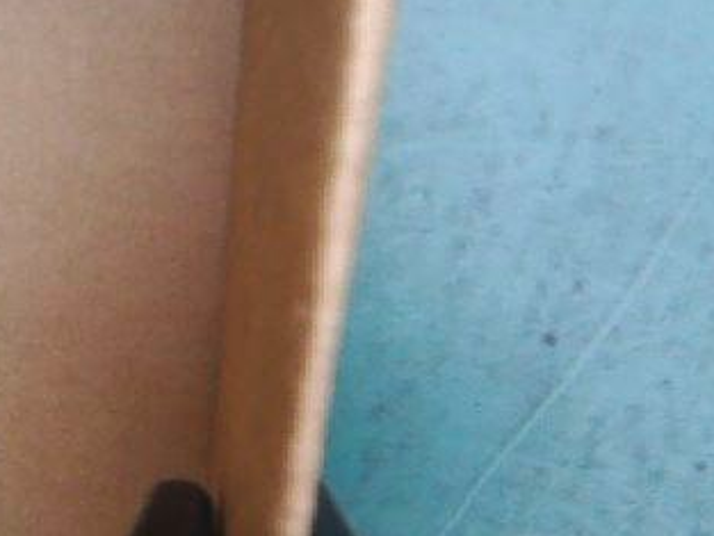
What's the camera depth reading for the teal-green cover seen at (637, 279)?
Approx. 18.4 cm.
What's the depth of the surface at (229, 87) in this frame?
Approx. 17.1 cm.
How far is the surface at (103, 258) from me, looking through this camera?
Approx. 17.0 cm.
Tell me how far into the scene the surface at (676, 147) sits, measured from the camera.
Approx. 18.4 cm.
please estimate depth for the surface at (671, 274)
Approx. 18.5 cm.
